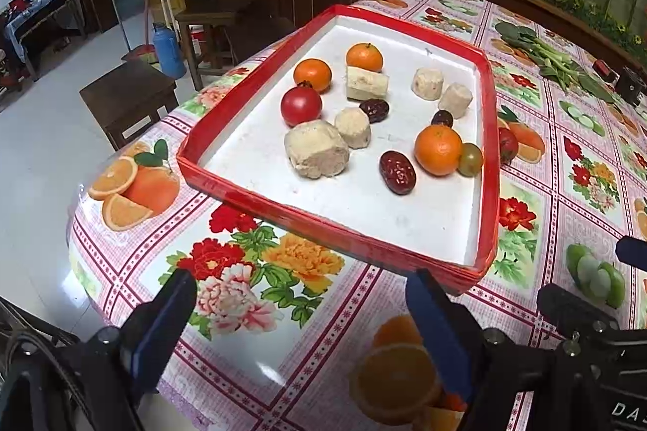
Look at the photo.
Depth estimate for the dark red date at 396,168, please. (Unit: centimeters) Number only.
19.2
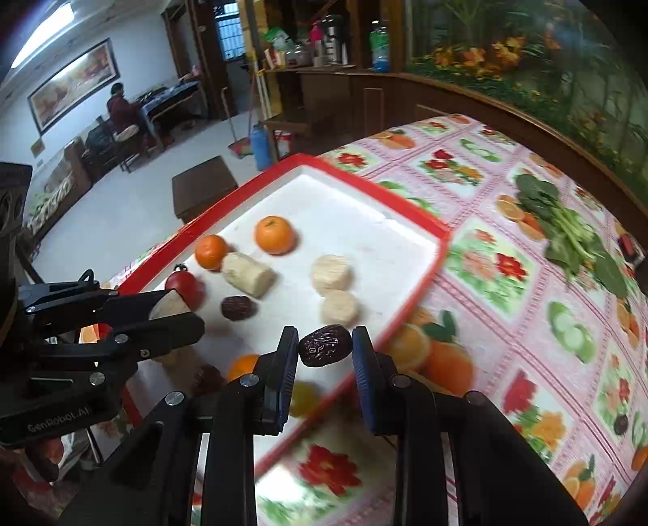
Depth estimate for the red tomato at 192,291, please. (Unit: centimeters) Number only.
19.3
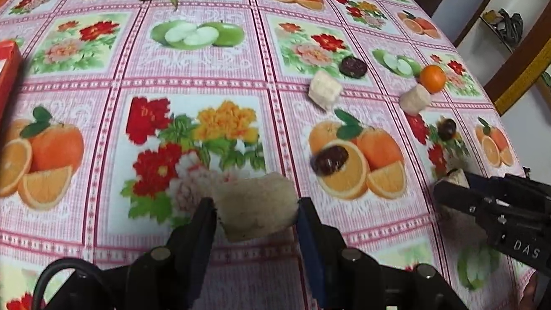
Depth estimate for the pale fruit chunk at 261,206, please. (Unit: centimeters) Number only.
10.7
